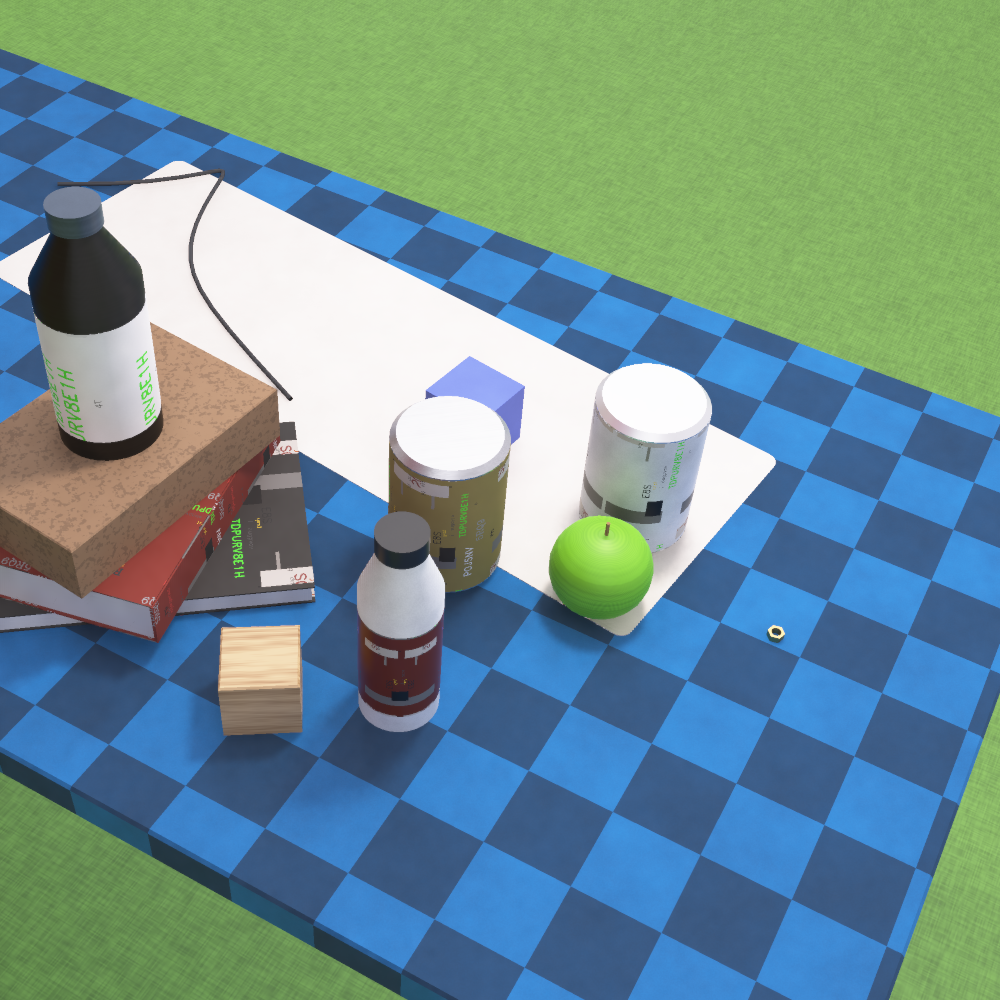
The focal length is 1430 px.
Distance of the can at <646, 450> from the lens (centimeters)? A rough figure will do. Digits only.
88

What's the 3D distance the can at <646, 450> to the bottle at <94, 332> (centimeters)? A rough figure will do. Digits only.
33

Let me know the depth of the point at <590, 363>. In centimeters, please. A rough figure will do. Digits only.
109

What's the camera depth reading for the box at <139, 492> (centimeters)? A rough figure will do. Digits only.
84

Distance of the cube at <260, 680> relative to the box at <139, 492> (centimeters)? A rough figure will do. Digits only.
14

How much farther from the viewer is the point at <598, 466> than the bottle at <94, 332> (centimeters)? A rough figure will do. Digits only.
13

